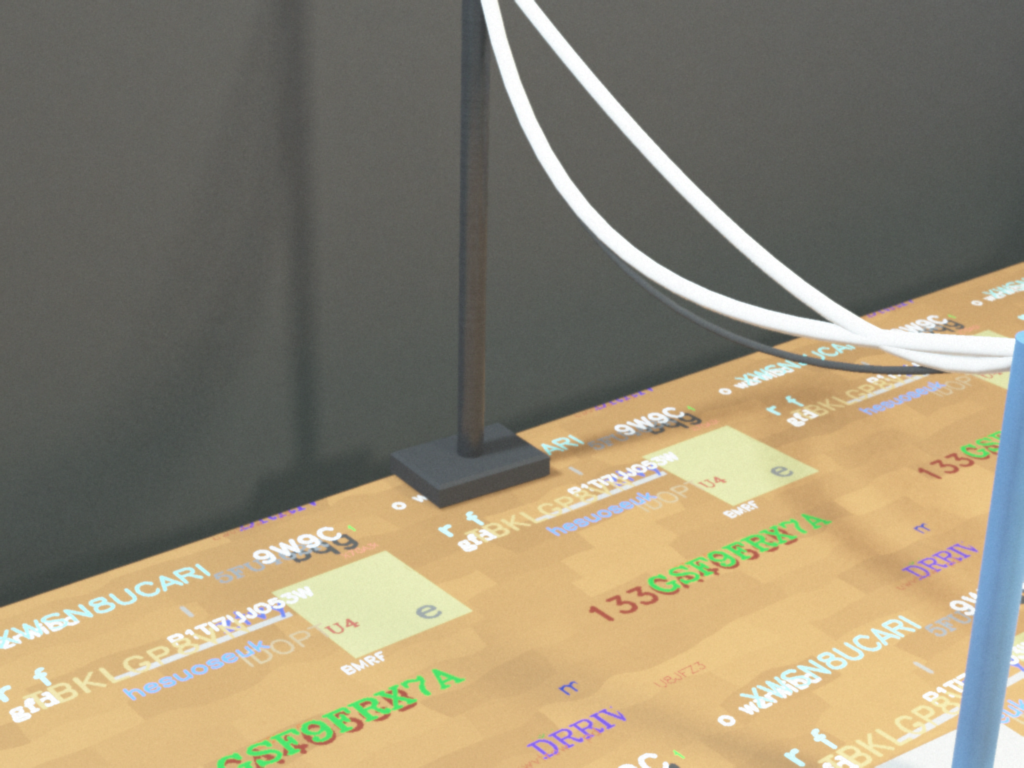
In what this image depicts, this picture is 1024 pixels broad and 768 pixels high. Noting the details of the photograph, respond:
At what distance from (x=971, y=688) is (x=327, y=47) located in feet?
1.75

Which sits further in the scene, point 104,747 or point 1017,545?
point 104,747

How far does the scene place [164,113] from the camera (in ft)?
3.22

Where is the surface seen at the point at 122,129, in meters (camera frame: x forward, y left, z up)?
(0.970, 0.209, 0.137)

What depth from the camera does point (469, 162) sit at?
3.088ft

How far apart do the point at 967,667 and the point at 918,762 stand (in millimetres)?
68

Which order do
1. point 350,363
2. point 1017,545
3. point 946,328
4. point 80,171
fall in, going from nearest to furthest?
point 1017,545, point 80,171, point 350,363, point 946,328

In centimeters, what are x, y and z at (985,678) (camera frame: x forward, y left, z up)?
(71.1, -18.6, -11.6)

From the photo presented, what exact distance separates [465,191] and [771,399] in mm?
282

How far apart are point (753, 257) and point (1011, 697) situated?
0.24 m

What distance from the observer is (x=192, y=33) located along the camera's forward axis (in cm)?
97.7

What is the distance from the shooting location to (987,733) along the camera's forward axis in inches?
28.38

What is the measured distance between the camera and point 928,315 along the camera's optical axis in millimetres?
1261

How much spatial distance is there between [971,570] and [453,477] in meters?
0.28

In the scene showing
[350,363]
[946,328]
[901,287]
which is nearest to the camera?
[350,363]

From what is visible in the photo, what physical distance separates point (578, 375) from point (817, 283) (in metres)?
0.24

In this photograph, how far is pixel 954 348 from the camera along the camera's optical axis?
0.69m

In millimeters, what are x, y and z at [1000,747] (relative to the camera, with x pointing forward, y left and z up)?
(775, -210, -156)

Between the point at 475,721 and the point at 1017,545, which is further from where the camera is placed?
the point at 475,721

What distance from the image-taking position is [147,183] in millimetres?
991

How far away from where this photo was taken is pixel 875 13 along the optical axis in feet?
4.37

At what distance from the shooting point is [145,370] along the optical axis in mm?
1031

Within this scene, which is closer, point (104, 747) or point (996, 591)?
point (996, 591)
